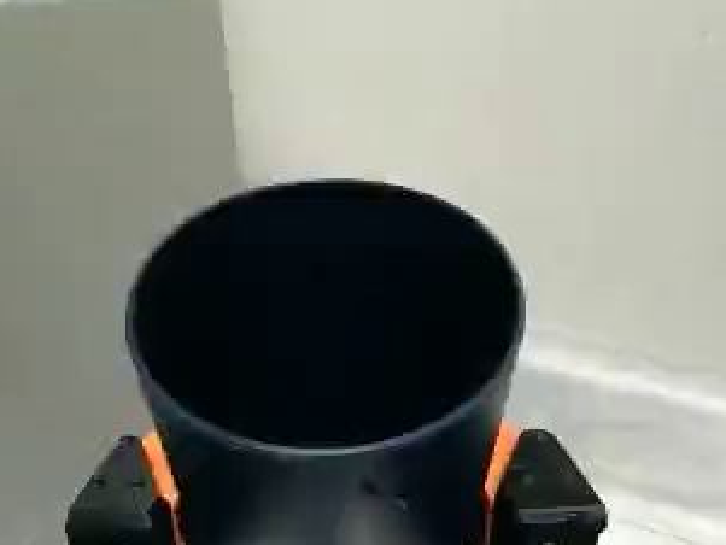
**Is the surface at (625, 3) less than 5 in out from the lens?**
No

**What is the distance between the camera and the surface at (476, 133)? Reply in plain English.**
The depth of the surface at (476, 133) is 14.5 in.

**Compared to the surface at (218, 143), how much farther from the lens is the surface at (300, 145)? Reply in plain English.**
The additional distance from the camera to the surface at (300, 145), beyond the surface at (218, 143), is 3.2 in.

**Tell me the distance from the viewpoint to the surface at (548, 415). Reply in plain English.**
In camera coordinates, the surface at (548, 415) has a depth of 15.7 in.

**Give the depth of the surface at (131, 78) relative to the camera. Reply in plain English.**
In this image, the depth of the surface at (131, 78) is roughly 10.7 in.

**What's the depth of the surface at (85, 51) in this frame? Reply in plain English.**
Along the camera's viewing axis, the surface at (85, 51) is 9.7 in out.

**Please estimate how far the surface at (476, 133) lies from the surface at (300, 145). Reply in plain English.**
From the surface at (476, 133) to the surface at (300, 145) it is 5.0 in.

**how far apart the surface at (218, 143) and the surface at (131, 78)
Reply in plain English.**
The vector from the surface at (218, 143) to the surface at (131, 78) has a length of 2.9 in.

